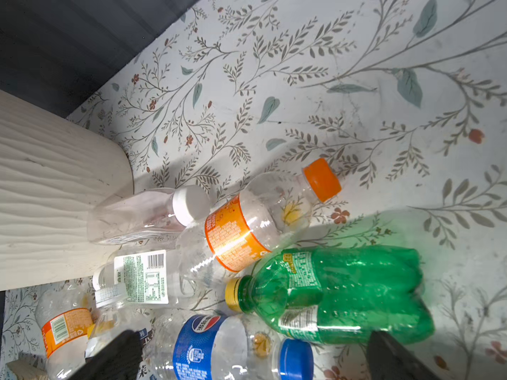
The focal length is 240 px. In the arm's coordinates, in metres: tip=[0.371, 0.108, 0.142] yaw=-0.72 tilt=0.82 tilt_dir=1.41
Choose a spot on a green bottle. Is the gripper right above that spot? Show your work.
Green bottle: at (343, 290)
Where the gripper would land: (319, 307)
Offset right in the image ≈ 0.017 m
Offset up in the image ≈ 0.012 m
Image right, in the arm's axes = (cos(yaw), sin(yaw)) = (cos(-0.72), sin(-0.72)) = (0.752, -0.659)
Image up, in the arm's axes = (-sin(yaw), cos(yaw)) = (0.659, 0.752)
Move = offset right * image right + offset up * image up = 0.017 * (0.752, -0.659) + 0.012 * (0.659, 0.752) = (0.021, -0.002) m
Goal = tip + move = (0.371, 0.108) + (0.021, -0.002) = (0.392, 0.106) m
Length of the move = sqrt(0.021^2 + (-0.002)^2) = 0.021 m
Lined up (within 0.02 m)? 0.021 >= 0.02, so no
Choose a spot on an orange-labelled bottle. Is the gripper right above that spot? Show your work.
Orange-labelled bottle: at (243, 231)
Where the gripper would land: (319, 307)
Offset right in the image ≈ -0.057 m
Offset up in the image ≈ 0.054 m
Image right, in the arm's axes = (cos(yaw), sin(yaw)) = (cos(-0.72), sin(-0.72)) = (0.752, -0.659)
Image up, in the arm's axes = (-sin(yaw), cos(yaw)) = (0.659, 0.752)
Move = offset right * image right + offset up * image up = -0.057 * (0.752, -0.659) + 0.054 * (0.659, 0.752) = (-0.007, 0.078) m
Goal = tip + move = (0.371, 0.108) + (-0.007, 0.078) = (0.364, 0.186) m
Length of the move = sqrt((-0.007)^2 + 0.078^2) = 0.078 m
Lined up (within 0.02 m)? 0.078 >= 0.02, so no
